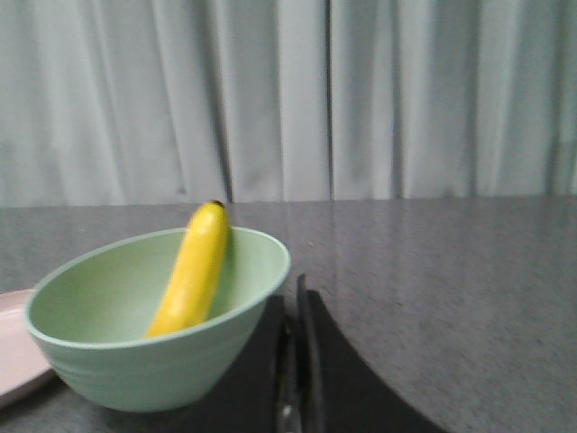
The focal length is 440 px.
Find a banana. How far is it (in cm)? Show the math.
Pixel: (185, 306)
Edges: (174, 266), (218, 283)
Span in the image = sqrt((218 - 174)^2 + (283 - 266)^2) = 47 px
Physical span ≈ 4.2 cm
Depth = focal length * physical span / span in the image = 440 * 4.2 / 47 = 39.3 cm
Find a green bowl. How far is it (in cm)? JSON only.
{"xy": [91, 310], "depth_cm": 39.0}
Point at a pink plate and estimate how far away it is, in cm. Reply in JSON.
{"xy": [24, 369], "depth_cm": 39.6}
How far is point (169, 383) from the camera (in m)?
0.29
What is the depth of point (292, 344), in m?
0.10
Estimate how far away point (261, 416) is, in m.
0.07
